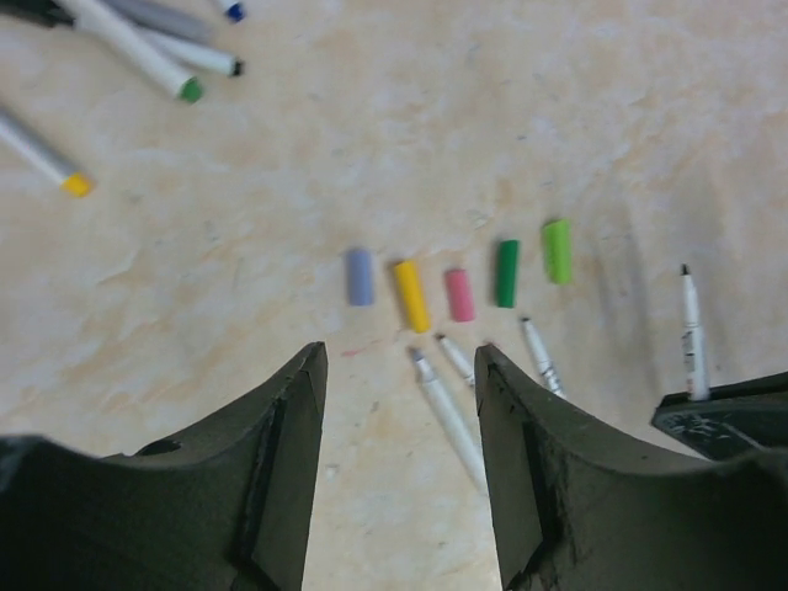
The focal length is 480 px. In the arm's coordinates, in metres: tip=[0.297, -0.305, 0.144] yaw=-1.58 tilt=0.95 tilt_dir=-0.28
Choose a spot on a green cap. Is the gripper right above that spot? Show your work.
Green cap: pixel (557, 234)
Spot straight below the gripper: (327, 338)
Error right in the image ≈ 0.146 m
Error up in the image ≈ 0.063 m
Image right, in the arm's axes = (cos(yaw), sin(yaw)) = (cos(-1.58), sin(-1.58)) = (-0.009, -1.000)
Image up, in the arm's axes = (-sin(yaw), cos(yaw)) = (1.000, -0.009)
Move = error right × image right + error up × image up = 0.146 × (-0.009, -1.000) + 0.063 × (1.000, -0.009) = (0.062, -0.147) m
Goal = tip + move = (0.297, -0.305) + (0.062, -0.147) = (0.359, -0.452) m
Length of the move = √(0.062² + (-0.147)²) = 0.160 m
Lined up (within 0.02 m)? 0.160 ≥ 0.02, so no
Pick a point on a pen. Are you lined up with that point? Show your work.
Pen: pixel (543, 362)
Spot straight below the gripper: (327, 338)
Error right in the image ≈ 0.140 m
Error up in the image ≈ -0.019 m
Image right, in the arm's axes = (cos(yaw), sin(yaw)) = (cos(-1.58), sin(-1.58)) = (-0.009, -1.000)
Image up, in the arm's axes = (-sin(yaw), cos(yaw)) = (1.000, -0.009)
Move = error right × image right + error up × image up = 0.140 × (-0.009, -1.000) + (-0.019) × (1.000, -0.009) = (-0.020, -0.140) m
Goal = tip + move = (0.297, -0.305) + (-0.020, -0.140) = (0.277, -0.445) m
Length of the move = √((-0.020)² + (-0.140)²) = 0.141 m
Lined up (within 0.02 m)? 0.141 ≥ 0.02, so no
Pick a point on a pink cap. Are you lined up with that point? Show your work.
Pink cap: pixel (461, 298)
Spot straight below the gripper: (327, 338)
Error right in the image ≈ 0.078 m
Error up in the image ≈ 0.022 m
Image right, in the arm's axes = (cos(yaw), sin(yaw)) = (cos(-1.58), sin(-1.58)) = (-0.009, -1.000)
Image up, in the arm's axes = (-sin(yaw), cos(yaw)) = (1.000, -0.009)
Move = error right × image right + error up × image up = 0.078 × (-0.009, -1.000) + 0.022 × (1.000, -0.009) = (0.021, -0.078) m
Goal = tip + move = (0.297, -0.305) + (0.021, -0.078) = (0.318, -0.383) m
Length of the move = √(0.021² + (-0.078)²) = 0.081 m
Lined up (within 0.02 m)? 0.081 ≥ 0.02, so no
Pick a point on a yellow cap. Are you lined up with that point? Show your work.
Yellow cap: pixel (78, 185)
Spot straight below the gripper: (327, 338)
Error right in the image ≈ -0.118 m
Error up in the image ≈ 0.073 m
Image right, in the arm's axes = (cos(yaw), sin(yaw)) = (cos(-1.58), sin(-1.58)) = (-0.009, -1.000)
Image up, in the arm's axes = (-sin(yaw), cos(yaw)) = (1.000, -0.009)
Move = error right × image right + error up × image up = -0.118 × (-0.009, -1.000) + 0.073 × (1.000, -0.009) = (0.074, 0.117) m
Goal = tip + move = (0.297, -0.305) + (0.074, 0.117) = (0.371, -0.188) m
Length of the move = √(0.074² + 0.117²) = 0.138 m
Lined up (within 0.02 m)? 0.138 ≥ 0.02, so no
